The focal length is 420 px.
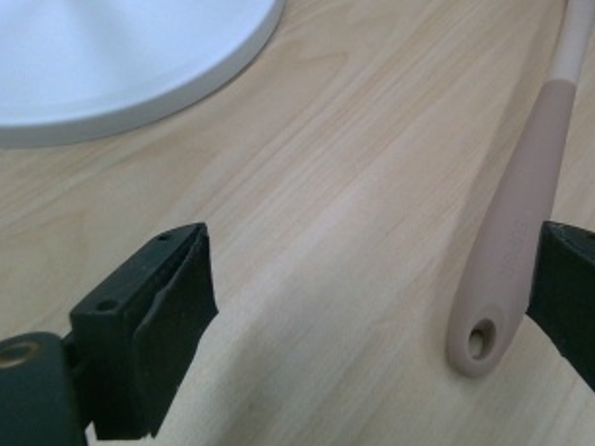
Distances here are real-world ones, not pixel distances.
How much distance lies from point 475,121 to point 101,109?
15.7 cm

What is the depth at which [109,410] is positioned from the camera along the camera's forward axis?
0.07 metres

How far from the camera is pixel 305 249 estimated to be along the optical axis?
0.16m

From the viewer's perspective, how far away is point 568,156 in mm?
176

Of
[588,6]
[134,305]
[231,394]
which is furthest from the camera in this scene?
[588,6]

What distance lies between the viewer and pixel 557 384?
0.14 m

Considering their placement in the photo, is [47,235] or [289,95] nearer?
[47,235]

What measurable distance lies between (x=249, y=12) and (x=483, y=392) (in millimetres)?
185

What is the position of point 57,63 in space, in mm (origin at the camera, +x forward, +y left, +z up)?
(181, 99, 66)

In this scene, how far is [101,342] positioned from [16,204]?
12.5 cm

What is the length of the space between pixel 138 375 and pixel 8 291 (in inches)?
4.27

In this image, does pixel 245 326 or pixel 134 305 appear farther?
pixel 245 326

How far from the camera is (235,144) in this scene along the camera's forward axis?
176mm

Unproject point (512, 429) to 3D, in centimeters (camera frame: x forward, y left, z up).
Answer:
(12.9, -6.9, -6.6)

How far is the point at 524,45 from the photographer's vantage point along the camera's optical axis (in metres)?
0.21

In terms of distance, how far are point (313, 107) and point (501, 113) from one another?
3.42 inches

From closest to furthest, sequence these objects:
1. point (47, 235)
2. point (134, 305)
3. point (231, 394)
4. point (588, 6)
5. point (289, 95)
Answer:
point (134, 305), point (231, 394), point (47, 235), point (289, 95), point (588, 6)

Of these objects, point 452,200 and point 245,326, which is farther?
point 452,200

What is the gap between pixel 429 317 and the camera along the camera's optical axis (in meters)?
0.14

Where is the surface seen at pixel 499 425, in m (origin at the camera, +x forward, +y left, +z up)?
(0.130, -0.065, -0.065)

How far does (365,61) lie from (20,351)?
181 mm

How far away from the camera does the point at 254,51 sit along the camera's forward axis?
19.6 cm

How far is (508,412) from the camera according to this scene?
0.13 meters
